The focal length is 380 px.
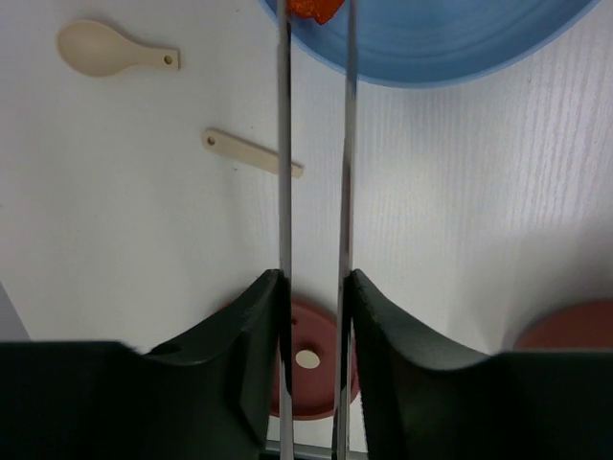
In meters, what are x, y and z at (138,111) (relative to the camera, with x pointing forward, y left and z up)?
(0.262, 0.122, 0.084)

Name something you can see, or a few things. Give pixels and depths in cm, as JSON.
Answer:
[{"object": "blue plate", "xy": [460, 49], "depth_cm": 19.9}]

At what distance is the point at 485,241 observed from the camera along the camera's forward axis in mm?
257

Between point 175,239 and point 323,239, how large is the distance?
12.3cm

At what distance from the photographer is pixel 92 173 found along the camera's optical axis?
29.3 cm

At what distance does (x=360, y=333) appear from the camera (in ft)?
0.367

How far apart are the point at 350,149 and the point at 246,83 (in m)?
0.079

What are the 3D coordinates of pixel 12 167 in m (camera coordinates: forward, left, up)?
(0.304, 0.246, 0.052)

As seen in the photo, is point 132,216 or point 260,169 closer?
point 260,169

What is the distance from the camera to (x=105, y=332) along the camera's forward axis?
0.377 metres

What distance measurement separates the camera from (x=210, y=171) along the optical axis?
0.895 feet

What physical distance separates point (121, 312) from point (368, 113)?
0.296 m

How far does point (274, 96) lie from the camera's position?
0.787 ft

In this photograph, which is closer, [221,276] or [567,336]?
[567,336]

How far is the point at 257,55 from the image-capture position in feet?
0.756

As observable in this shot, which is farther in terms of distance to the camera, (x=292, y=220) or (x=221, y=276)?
(x=221, y=276)

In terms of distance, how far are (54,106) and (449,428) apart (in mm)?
328

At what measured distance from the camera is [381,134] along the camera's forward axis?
0.238 meters
